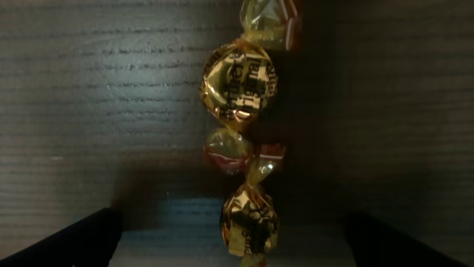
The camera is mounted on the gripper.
Planning a pinch grasp on the gold foil candy at (239,80): how wide is it?
A: 2.1 cm
B: 1.0 cm

A

Depth of the gold-wrapped candy at (249,219) from the viewer?
A: 8.0 cm
B: 5.2 cm
C: 12.4 cm
D: 3.3 cm

A

please estimate depth for the gold foil candy at (239,80)
A: 0.7 cm
B: 1.4 cm
C: 6.6 cm
D: 3.1 cm

C

